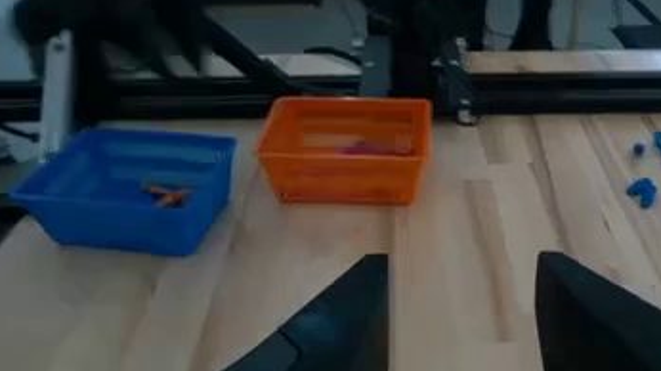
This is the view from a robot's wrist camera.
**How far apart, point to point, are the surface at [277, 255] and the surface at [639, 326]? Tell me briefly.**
I get 17.8 inches.

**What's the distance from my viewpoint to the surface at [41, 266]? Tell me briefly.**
20.8 inches.

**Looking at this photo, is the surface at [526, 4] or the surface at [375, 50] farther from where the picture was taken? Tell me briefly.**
The more distant is the surface at [526, 4].

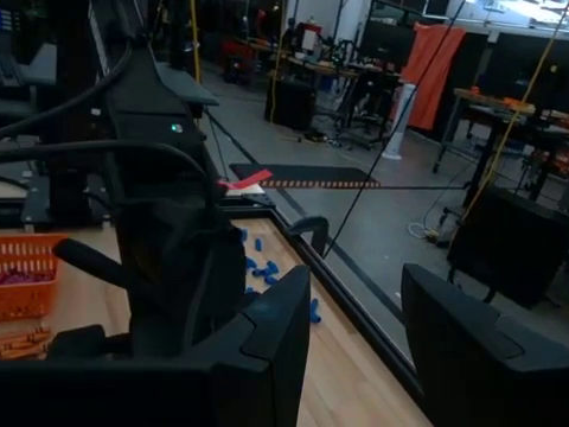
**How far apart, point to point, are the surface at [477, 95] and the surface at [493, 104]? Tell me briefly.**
I get 9.6 inches.

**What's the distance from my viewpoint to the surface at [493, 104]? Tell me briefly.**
109.6 inches.

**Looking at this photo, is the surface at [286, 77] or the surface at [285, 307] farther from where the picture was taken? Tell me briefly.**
The more distant is the surface at [286, 77].

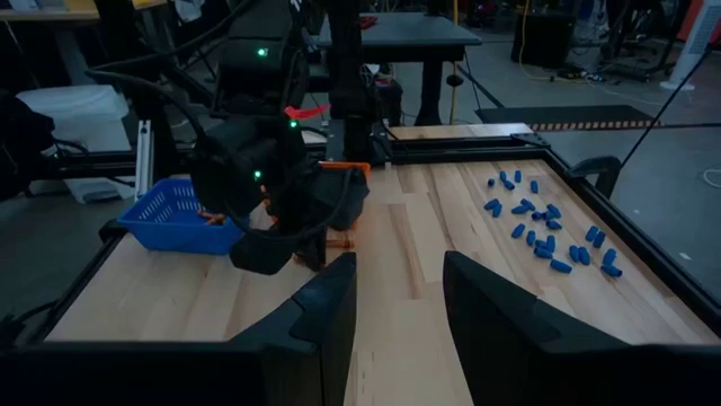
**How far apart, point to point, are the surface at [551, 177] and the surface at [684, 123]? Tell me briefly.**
I get 126.7 inches.

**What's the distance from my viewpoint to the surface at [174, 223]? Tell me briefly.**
18.5 inches.

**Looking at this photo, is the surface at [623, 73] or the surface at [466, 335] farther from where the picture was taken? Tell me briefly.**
The more distant is the surface at [623, 73].

